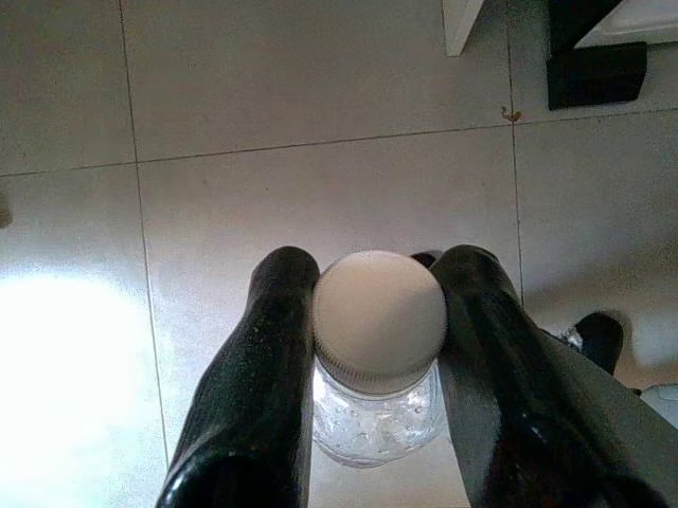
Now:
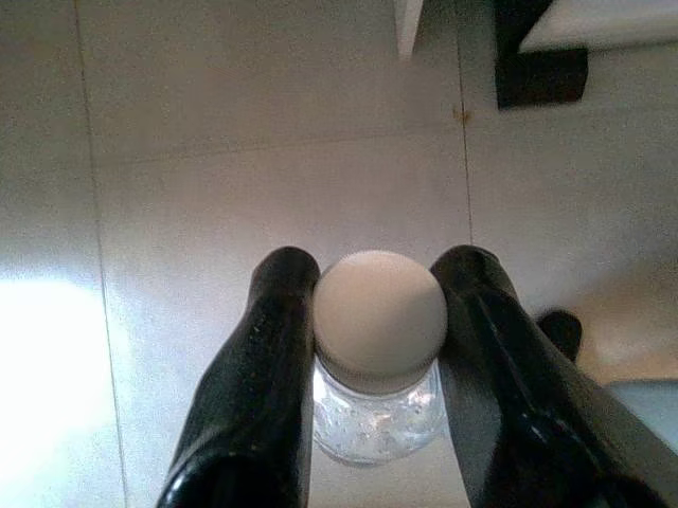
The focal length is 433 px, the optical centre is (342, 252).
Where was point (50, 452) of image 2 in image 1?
[94, 446]
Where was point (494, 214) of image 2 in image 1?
[542, 214]
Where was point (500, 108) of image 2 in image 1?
[551, 106]
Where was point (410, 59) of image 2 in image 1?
[459, 57]
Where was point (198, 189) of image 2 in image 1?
[241, 188]
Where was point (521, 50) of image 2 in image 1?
[577, 46]
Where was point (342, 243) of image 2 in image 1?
[387, 243]
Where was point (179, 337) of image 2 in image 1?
[221, 335]
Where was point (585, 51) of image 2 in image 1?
[644, 46]
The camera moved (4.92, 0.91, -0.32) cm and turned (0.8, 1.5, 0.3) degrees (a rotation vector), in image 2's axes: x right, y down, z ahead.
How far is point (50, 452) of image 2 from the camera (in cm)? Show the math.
Match in image 1: (94, 446)
Lens distortion: small
Corrected for the turn = (94, 446) rotated by (-0.8, -1.5, -0.3) degrees = (78, 458)
Parallax in x = 78 − 50 = 28 px
Pixels from centre = 78 − 342 = -264 px
Depth = (focal length × move right − pixels from centre × move ahead) ÷ parallax = (433 × 4.92 − (-264) × (-0.32)) ÷ 28 = (2130.36 − 84.48) ÷ 28 = 2045.88 ÷ 28 = 73.1 cm
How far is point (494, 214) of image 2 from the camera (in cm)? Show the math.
Match in image 1: (542, 214)
Lens distortion: small
Corrected for the turn = (542, 214) rotated by (-0.8, -1.5, -0.3) degrees = (528, 219)
Parallax in x = 528 − 494 = 34 px
Pixels from centre = 528 − 342 = 186 px
Depth = (focal length × move right − pixels from centre × move ahead) ÷ parallax = (433 × 4.92 − 186 × (-0.32)) ÷ 34 = (2130.36 − (-59.52)) ÷ 34 = 2189.88 ÷ 34 = 64.4 cm
